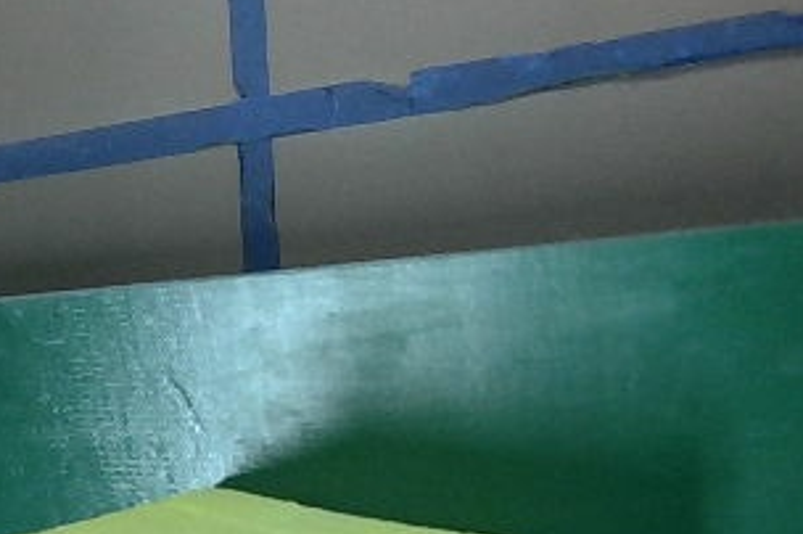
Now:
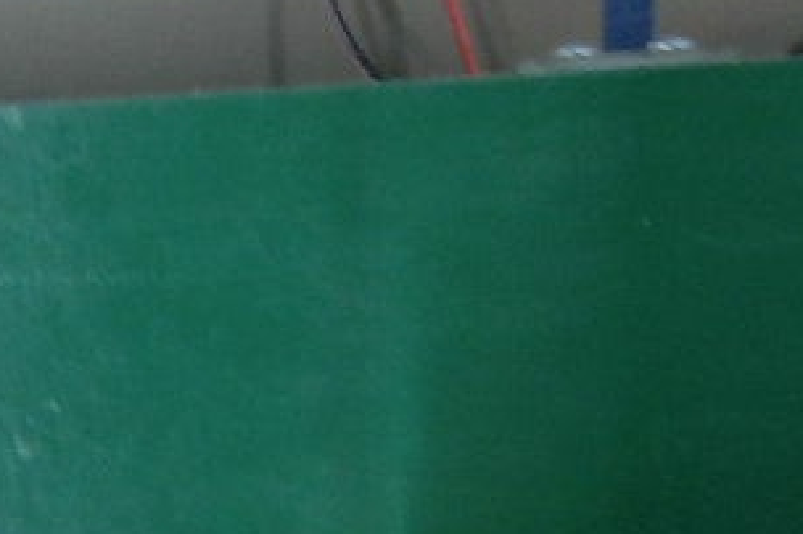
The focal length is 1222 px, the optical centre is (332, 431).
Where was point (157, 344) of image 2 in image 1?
out of view
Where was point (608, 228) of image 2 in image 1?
out of view
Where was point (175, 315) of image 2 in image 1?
out of view
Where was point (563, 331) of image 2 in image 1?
out of view
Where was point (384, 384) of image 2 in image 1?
out of view
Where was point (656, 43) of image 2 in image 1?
out of view
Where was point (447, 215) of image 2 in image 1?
out of view
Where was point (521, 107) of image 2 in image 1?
out of view
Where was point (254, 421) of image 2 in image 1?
out of view
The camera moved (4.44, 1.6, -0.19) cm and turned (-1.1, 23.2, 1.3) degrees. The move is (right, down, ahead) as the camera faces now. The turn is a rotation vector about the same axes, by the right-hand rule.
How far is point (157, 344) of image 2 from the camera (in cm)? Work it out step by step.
In image 1: out of view, so can't triangulate
Depth by eye ≈ 19.2 cm
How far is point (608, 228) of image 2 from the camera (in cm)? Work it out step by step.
In image 1: out of view, so can't triangulate
Depth by eye ≈ 18.4 cm
